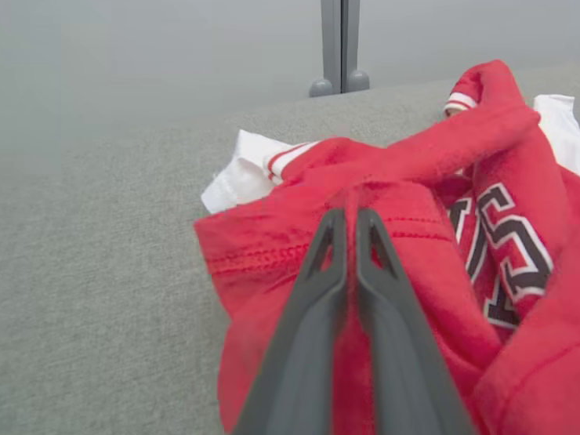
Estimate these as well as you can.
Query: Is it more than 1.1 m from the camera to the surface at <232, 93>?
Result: No
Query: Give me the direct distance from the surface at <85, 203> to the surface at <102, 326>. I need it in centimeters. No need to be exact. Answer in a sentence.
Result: As the crow flies, the surface at <85, 203> to the surface at <102, 326> is 10 cm.
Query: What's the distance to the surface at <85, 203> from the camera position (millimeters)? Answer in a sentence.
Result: The surface at <85, 203> sits 258 mm from the camera.
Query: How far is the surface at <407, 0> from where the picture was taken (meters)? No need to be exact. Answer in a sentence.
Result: The surface at <407, 0> appears at a camera distance of 0.57 m.
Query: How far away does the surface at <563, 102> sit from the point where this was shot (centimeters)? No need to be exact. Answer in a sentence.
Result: The distance from the camera to the surface at <563, 102> is 26 cm.
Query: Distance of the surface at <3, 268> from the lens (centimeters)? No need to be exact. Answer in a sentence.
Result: In camera coordinates, the surface at <3, 268> has a depth of 23 cm.
